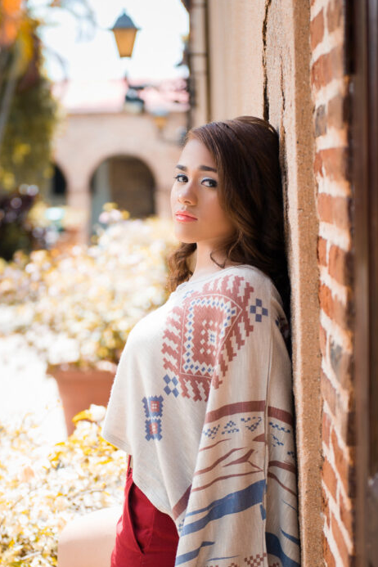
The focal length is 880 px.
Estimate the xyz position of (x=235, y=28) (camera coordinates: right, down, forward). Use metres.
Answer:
(0.21, -1.19, 4.19)

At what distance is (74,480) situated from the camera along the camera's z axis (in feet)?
9.73

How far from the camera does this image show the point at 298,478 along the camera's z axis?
6.55ft

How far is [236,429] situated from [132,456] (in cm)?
32

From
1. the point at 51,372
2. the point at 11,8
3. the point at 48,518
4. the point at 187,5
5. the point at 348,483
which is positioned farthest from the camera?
the point at 11,8

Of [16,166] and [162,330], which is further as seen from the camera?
[16,166]

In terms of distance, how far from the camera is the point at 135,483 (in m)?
2.05

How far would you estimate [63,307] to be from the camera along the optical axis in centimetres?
672

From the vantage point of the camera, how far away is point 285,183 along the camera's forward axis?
85.1 inches

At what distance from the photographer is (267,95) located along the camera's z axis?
2520mm

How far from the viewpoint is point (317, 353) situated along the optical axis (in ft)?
6.22

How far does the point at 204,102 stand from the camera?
9693mm

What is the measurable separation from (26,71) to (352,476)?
21.0m

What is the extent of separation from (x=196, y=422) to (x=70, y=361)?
13.9 ft

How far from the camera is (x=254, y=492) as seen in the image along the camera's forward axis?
1.92 meters

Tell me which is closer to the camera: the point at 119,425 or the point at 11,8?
the point at 119,425

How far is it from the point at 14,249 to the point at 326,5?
23.6 metres

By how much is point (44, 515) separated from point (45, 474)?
166 millimetres

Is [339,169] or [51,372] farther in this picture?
[51,372]

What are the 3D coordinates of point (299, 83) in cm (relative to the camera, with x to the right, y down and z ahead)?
(23, -42, 189)

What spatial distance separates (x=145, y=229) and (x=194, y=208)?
8.51m

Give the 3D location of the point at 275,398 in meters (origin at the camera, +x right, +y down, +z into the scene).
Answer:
(0.20, 0.26, 1.99)

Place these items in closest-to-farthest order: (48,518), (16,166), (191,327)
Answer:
(191,327), (48,518), (16,166)
